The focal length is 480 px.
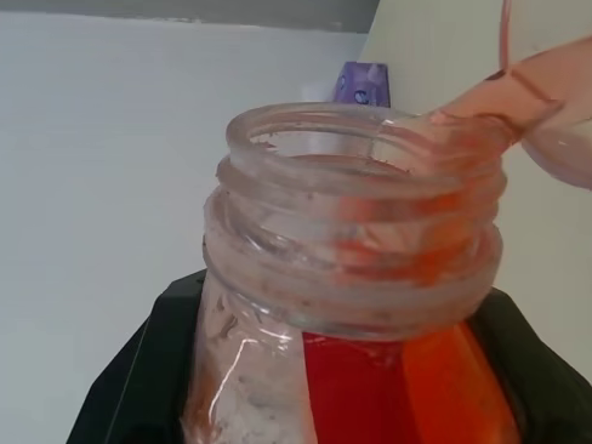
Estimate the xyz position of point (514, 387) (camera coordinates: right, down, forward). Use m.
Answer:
(0.029, 0.022, 0.064)

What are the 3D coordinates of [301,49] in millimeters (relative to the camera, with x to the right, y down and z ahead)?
(9, -306, 859)

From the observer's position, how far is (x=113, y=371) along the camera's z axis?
0.066m

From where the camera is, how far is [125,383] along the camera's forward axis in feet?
0.207

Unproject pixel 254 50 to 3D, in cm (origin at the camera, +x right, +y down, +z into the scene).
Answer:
(-7.3, -29.9, 84.1)

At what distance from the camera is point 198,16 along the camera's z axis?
83.2 centimetres

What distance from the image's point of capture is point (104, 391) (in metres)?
0.064

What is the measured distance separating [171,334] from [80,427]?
1.6cm

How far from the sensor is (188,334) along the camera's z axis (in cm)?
6.7

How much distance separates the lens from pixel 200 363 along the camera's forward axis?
6.5 centimetres

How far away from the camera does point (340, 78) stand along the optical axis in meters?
0.701

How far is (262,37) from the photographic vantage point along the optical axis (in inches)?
33.69

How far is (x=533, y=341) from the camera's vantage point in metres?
0.069
